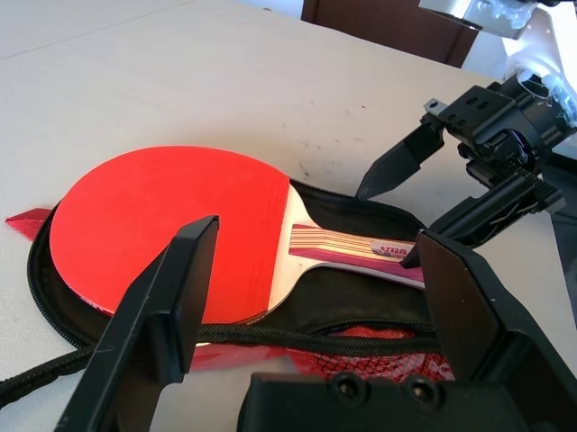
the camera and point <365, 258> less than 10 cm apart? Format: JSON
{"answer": false}
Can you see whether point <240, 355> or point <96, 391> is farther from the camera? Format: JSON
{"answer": "point <240, 355>"}
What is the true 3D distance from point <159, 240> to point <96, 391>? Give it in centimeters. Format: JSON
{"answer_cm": 17.9}
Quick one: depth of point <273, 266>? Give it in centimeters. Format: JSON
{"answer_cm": 23.3}
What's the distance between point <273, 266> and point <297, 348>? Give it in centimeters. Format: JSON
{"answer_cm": 5.9}
